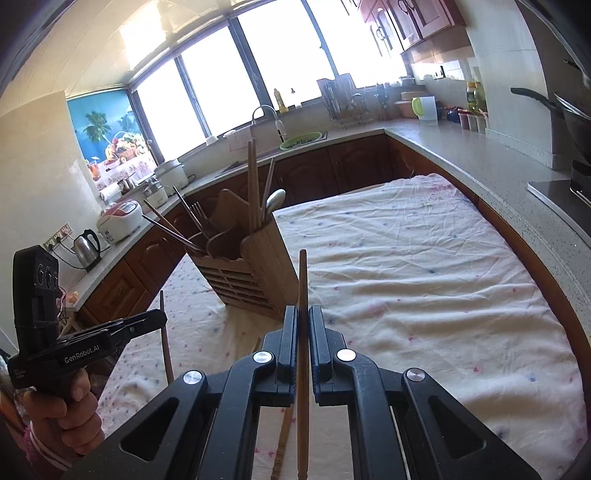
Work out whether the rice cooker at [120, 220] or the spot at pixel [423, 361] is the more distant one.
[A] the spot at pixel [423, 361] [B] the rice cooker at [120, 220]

B

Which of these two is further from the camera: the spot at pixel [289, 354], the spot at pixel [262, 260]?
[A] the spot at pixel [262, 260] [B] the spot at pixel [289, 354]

A

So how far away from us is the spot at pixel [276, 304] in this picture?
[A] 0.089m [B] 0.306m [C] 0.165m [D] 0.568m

B

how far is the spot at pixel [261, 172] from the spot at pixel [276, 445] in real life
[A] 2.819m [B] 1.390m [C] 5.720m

B

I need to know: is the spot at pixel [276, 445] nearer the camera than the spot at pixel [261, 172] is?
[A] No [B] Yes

B

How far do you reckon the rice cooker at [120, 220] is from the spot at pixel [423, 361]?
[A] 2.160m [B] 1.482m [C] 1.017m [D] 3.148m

B

